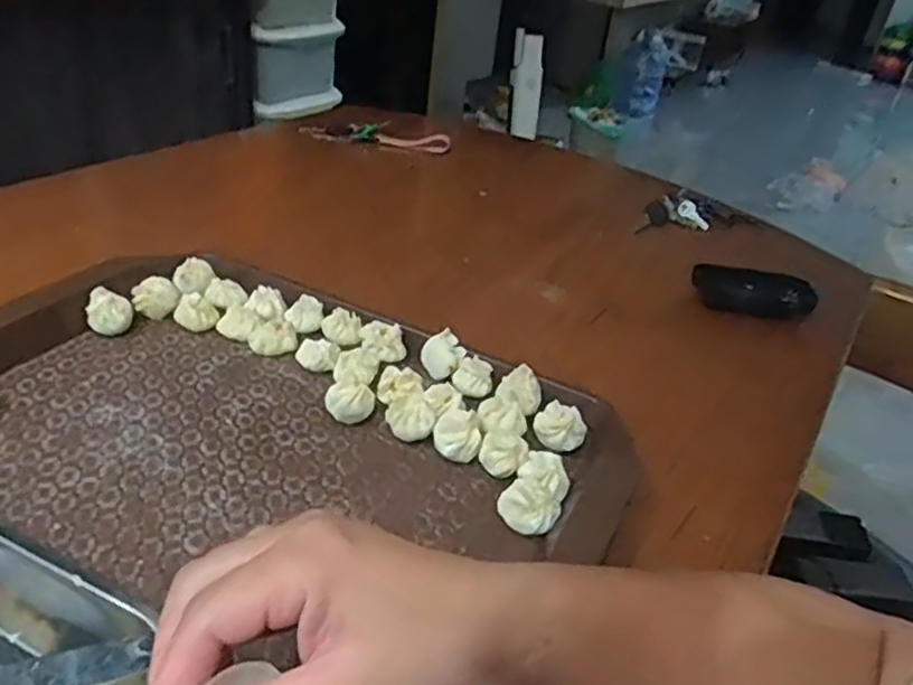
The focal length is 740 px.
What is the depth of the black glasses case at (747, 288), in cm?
71.3
